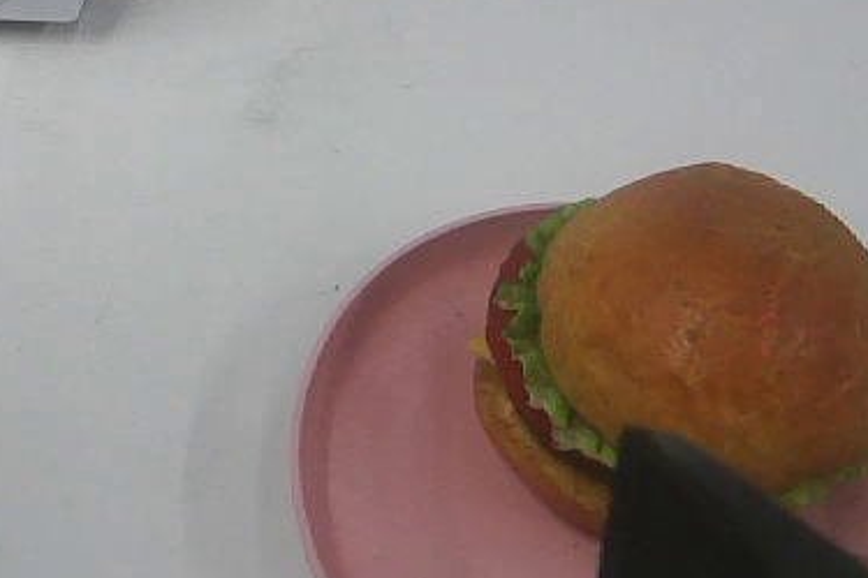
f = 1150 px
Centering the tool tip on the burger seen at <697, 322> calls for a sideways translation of 115 millimetres to the right.
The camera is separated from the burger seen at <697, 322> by 310 millimetres.
